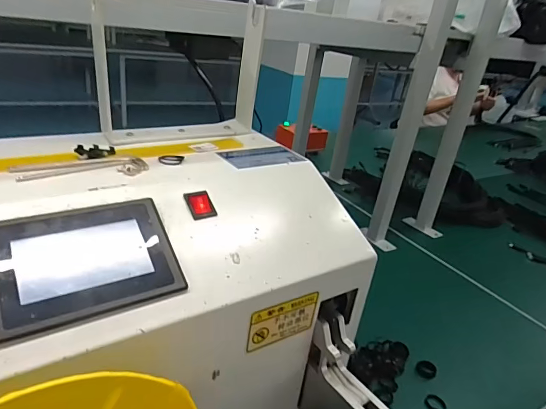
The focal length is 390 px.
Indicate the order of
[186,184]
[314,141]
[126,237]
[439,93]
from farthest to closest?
1. [439,93]
2. [314,141]
3. [186,184]
4. [126,237]

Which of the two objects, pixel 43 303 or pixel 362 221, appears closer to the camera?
pixel 43 303

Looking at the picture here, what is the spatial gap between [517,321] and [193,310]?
0.681 meters

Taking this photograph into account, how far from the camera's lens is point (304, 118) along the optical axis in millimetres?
1045

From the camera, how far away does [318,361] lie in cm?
42.6

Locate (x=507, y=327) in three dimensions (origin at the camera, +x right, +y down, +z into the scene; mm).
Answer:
(439, 231, 759)

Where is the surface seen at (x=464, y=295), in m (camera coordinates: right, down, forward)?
(0.399, 0.191, 0.841)

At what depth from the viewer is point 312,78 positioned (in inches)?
39.71

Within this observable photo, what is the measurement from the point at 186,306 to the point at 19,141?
306mm

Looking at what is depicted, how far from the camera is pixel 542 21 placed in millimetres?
891

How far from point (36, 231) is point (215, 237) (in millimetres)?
149

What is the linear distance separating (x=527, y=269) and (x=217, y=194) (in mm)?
819

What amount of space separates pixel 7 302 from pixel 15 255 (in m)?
0.039

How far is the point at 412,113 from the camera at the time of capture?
0.802 metres

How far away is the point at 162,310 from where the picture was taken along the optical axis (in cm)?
30.4

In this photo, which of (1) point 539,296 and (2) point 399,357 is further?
(1) point 539,296

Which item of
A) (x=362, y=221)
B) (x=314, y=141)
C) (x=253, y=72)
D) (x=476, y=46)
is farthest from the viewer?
(x=314, y=141)

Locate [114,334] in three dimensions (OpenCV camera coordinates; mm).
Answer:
(-116, 95, 282)

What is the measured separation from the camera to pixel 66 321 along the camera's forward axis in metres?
0.274

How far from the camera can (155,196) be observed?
369mm

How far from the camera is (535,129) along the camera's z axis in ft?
7.090

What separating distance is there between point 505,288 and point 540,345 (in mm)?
254

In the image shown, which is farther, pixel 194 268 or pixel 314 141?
pixel 314 141
